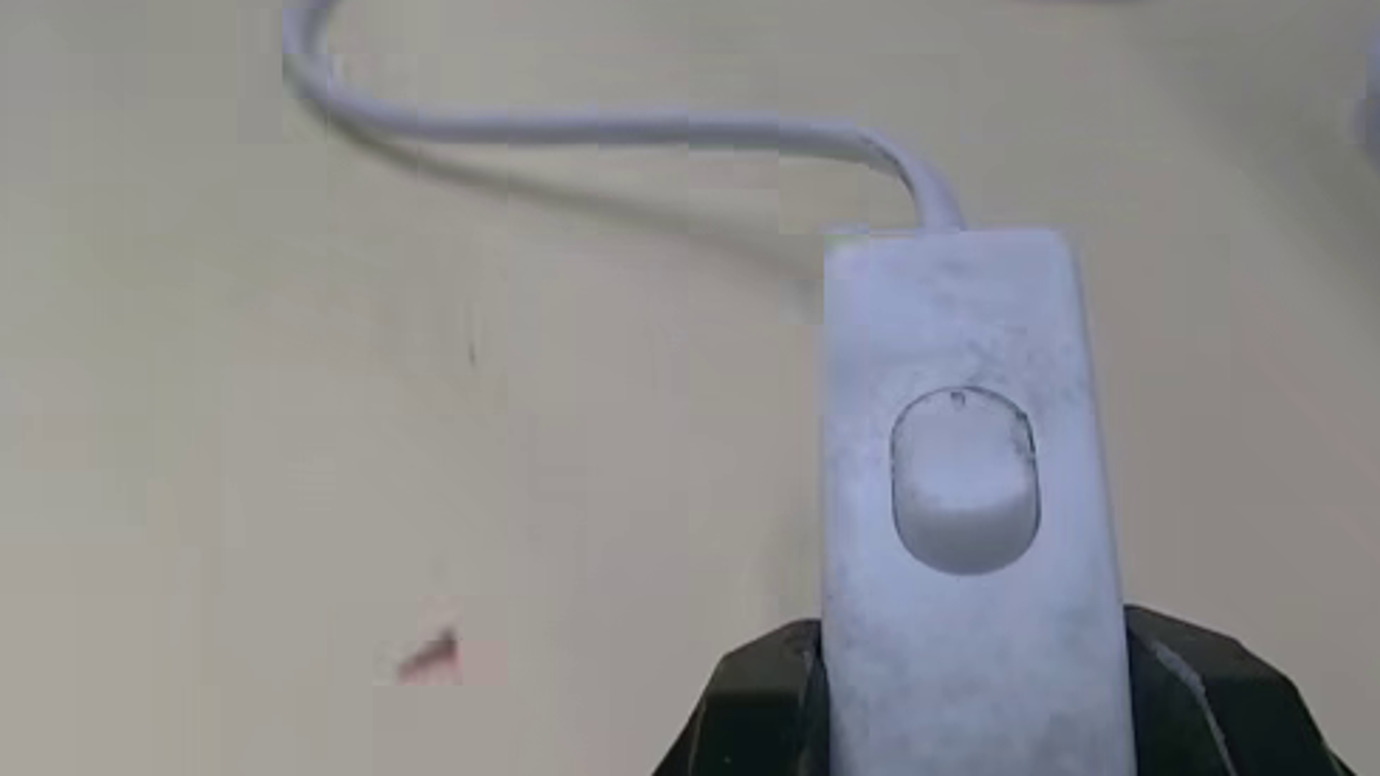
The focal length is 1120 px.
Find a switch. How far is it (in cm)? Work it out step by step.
Position in the image: (972, 506)
Edge pixels: (893, 481), (1037, 481)
Size in pixels = 1037 − 893 = 144 px
Real size ≈ 1.1 cm
Distance from the camera = focal length × real size ÷ size in pixels = 1120 × 1.1 ÷ 144 = 8.6 cm
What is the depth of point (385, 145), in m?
0.159
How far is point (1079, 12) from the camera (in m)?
0.200
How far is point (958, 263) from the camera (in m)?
0.098
